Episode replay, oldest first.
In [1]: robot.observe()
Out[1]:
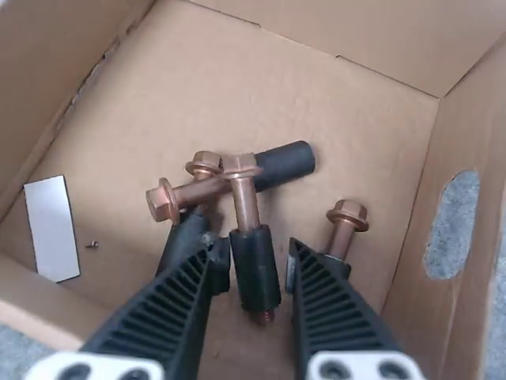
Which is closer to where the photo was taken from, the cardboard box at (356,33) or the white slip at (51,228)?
The white slip is in front.

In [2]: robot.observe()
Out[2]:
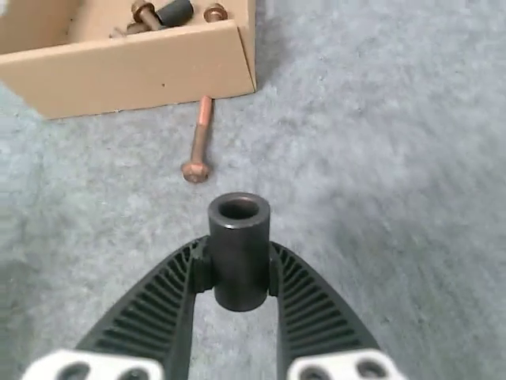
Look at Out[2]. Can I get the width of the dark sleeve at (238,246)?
Something like 0.8 inches.

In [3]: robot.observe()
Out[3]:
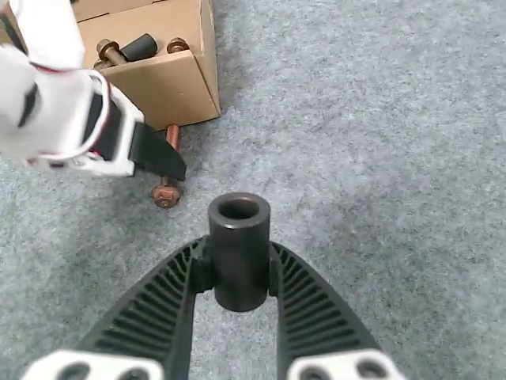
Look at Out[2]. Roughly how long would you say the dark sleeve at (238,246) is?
It comes to about 1.7 inches.

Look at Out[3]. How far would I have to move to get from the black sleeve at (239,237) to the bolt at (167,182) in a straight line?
Just about 6.5 inches.

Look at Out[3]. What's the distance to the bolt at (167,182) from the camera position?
The camera is 10.3 inches from the bolt at (167,182).

